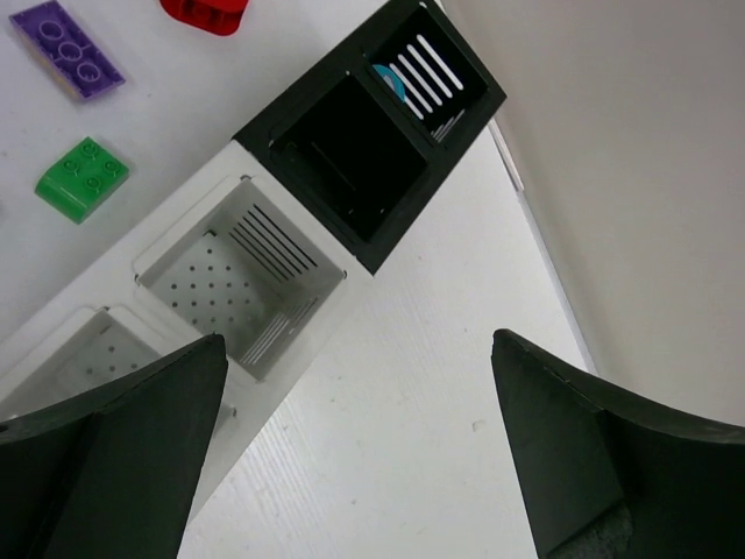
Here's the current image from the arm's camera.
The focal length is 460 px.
Question: Give me the longest visible dimension of the green studded lego at 89,174. (Unit: mm)
Answer: 49 millimeters.

